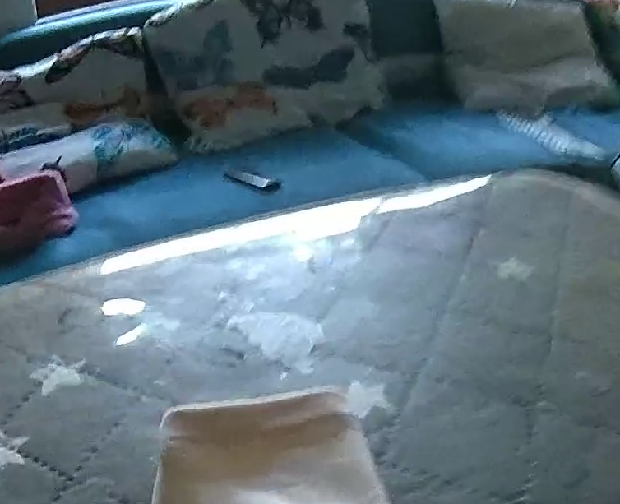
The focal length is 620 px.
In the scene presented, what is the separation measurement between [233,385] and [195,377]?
0.059 ft

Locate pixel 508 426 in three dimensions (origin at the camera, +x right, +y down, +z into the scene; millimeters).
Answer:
(78, 66, 223)

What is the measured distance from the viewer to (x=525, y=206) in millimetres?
396

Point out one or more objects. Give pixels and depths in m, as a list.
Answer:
- blue sofa (332,157): 1.412 m
- remote (252,179): 1.301 m

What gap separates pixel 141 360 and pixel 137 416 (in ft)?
0.121

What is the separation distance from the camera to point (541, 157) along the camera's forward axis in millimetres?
1401

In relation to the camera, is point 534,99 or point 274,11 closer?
point 274,11

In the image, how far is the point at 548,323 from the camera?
28.1 cm

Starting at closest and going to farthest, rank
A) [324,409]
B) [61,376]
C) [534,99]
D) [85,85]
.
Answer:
1. [324,409]
2. [61,376]
3. [85,85]
4. [534,99]

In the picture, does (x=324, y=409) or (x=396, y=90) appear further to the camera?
(x=396, y=90)

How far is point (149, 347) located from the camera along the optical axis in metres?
0.275

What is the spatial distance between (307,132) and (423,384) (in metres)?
1.374

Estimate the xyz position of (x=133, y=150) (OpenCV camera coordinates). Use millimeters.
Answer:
(-400, -248, 1355)

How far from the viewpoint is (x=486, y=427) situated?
22.4 centimetres

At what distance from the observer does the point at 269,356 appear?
0.266 m

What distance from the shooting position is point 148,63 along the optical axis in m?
1.516

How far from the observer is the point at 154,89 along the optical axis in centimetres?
152.8

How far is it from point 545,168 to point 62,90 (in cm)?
116.8
